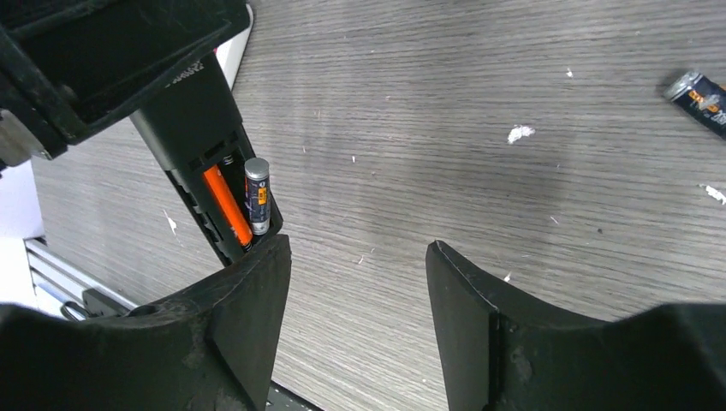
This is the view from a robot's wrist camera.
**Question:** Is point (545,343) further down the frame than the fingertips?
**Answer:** yes

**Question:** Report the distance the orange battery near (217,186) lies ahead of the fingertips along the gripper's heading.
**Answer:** ~0.019 m

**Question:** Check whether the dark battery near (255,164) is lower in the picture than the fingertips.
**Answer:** no

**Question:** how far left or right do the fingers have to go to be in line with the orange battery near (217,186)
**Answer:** left by 0.057 m

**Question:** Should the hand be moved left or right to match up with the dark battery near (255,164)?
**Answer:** left

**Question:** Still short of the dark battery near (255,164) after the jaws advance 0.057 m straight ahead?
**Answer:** no

